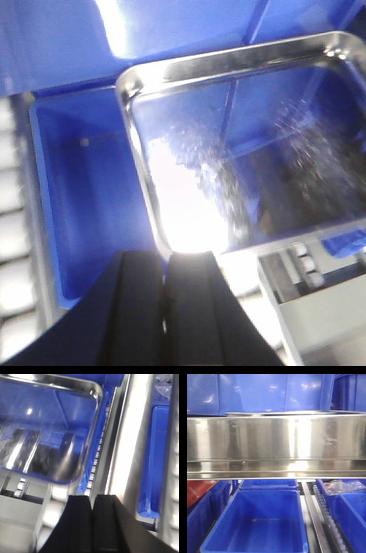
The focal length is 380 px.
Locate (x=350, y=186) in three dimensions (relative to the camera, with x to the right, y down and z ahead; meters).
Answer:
(0.142, 0.003, 0.333)

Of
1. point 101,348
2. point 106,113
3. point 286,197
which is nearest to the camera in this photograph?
point 101,348

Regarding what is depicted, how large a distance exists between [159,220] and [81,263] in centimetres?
40.6

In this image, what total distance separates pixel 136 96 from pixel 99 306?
315mm

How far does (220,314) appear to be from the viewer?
87mm

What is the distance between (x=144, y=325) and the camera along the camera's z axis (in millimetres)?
85

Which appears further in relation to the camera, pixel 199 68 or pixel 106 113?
pixel 106 113

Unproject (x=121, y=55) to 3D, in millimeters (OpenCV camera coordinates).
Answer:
(-58, -121, 351)

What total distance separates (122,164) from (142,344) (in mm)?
805

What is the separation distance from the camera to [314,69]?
398mm

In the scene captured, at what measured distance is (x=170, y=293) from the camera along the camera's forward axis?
9.5cm

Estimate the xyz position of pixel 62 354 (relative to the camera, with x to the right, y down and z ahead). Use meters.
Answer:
(-0.022, 0.032, 0.071)

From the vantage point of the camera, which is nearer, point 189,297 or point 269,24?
point 189,297

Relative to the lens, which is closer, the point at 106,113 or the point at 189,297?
the point at 189,297

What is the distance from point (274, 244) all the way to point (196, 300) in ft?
0.710

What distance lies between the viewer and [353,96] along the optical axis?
382mm

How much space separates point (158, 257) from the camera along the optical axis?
112mm

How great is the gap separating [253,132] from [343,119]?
0.287ft

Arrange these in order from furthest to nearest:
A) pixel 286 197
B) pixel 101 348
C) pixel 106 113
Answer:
1. pixel 106 113
2. pixel 286 197
3. pixel 101 348

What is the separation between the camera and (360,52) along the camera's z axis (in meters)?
0.389

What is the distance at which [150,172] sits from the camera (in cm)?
32.0

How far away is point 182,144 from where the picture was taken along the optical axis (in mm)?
347

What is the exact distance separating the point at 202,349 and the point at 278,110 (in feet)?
1.097
